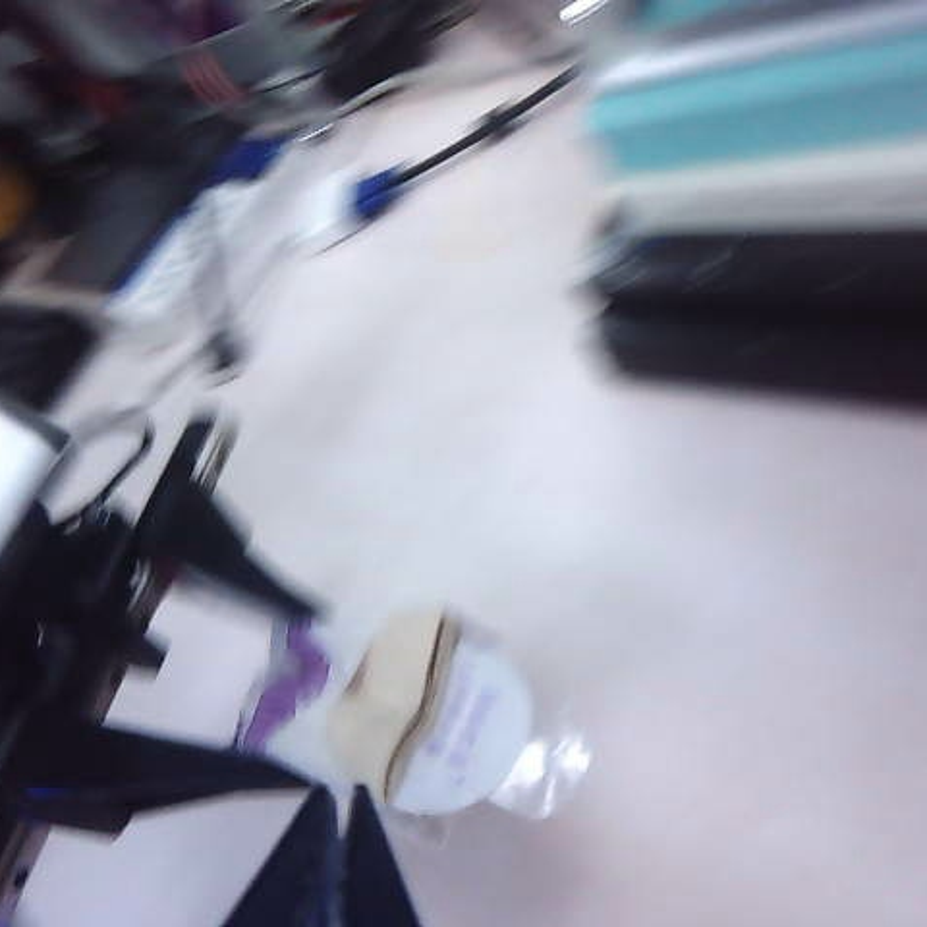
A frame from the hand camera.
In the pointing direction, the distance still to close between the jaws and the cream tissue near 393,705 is 9.0 centimeters.
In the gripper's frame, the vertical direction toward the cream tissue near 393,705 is down.
